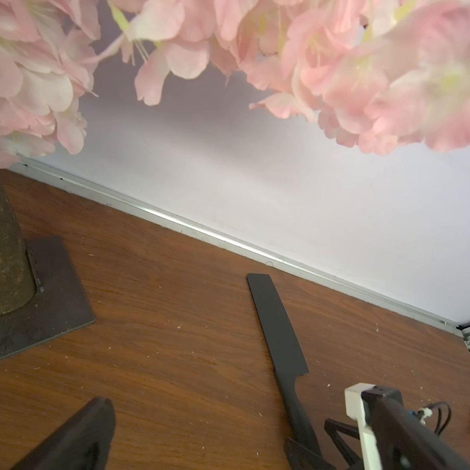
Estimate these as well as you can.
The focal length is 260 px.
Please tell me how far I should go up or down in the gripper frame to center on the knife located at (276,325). Down: 22 cm.
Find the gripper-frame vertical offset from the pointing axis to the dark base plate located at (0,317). Down: 11 cm.
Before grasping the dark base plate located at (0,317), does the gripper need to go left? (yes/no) Yes.
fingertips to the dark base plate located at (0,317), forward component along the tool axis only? Approx. 17 cm.
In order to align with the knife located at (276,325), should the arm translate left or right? Right.
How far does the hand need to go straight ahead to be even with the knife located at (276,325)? Approx. 28 cm.
